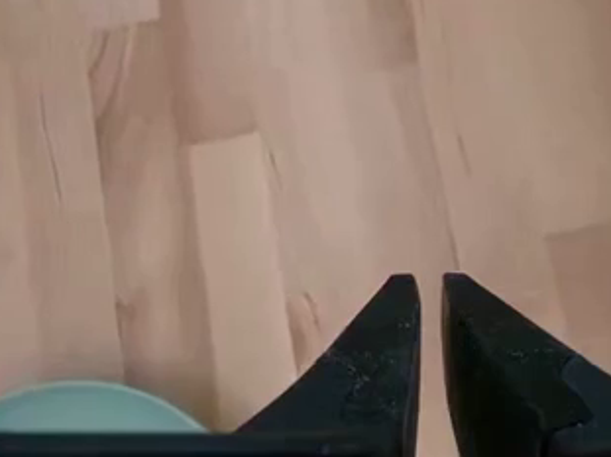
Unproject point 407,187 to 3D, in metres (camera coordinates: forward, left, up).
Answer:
(0.333, -0.055, 0.022)

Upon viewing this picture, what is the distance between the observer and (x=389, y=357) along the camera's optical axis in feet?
0.245

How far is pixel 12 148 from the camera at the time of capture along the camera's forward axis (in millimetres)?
374

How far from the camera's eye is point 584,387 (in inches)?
2.55

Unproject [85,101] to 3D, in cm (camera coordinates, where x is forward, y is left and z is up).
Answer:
(36.9, 12.2, 7.2)

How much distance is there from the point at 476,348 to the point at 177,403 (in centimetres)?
28.3

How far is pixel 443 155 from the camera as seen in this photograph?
33.1 cm

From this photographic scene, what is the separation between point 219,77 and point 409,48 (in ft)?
0.350

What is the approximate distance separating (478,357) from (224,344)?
270mm

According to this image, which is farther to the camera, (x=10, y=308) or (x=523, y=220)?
(x=10, y=308)

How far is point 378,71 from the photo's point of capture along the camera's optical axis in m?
0.341

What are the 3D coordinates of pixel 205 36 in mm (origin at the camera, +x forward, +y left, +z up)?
(361, 55, 109)

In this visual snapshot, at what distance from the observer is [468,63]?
333mm

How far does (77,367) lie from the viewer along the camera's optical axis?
0.354m

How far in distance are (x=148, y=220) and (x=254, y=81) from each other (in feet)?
0.312

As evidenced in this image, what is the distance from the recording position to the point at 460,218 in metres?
0.326

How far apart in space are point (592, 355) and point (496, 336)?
263mm

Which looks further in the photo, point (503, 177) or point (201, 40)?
point (201, 40)

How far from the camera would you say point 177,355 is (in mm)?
346

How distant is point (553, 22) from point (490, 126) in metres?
0.068

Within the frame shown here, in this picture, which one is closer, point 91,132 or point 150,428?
point 150,428
